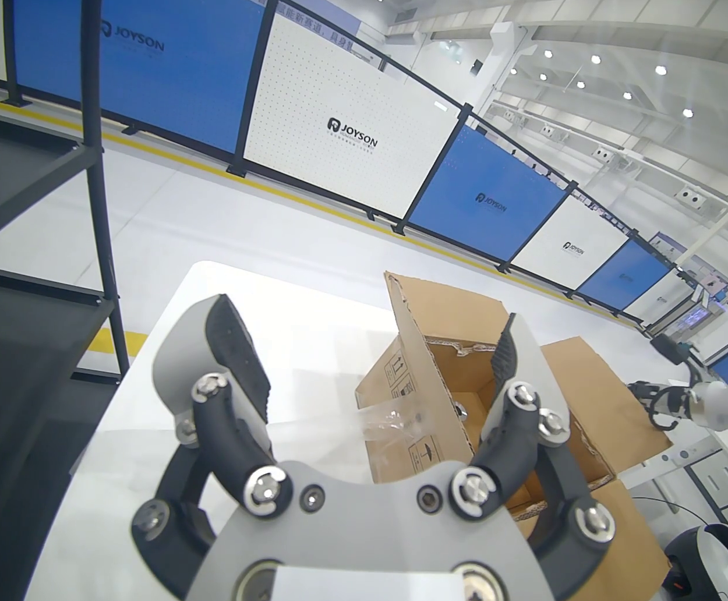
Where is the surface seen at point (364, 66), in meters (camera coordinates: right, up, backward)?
(-0.002, 1.552, -1.797)

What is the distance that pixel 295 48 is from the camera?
67.05 inches

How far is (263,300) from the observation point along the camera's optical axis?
54.7 centimetres

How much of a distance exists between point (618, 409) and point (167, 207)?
2.079m

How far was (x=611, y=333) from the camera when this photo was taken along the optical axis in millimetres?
3499

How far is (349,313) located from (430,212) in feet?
7.345

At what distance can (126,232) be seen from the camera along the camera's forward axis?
1.337m

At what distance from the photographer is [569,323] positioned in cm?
302.4

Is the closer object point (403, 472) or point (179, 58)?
point (403, 472)

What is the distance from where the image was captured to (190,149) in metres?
2.160

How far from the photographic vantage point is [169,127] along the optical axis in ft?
6.416

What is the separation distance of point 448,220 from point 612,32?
173.66 inches

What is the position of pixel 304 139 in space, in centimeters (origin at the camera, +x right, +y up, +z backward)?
(-45.2, 121.8, -209.5)

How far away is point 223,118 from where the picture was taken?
1.953 meters

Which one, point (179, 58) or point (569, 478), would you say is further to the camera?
point (179, 58)

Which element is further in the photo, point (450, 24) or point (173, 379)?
point (450, 24)

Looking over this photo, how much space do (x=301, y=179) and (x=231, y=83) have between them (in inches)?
30.16

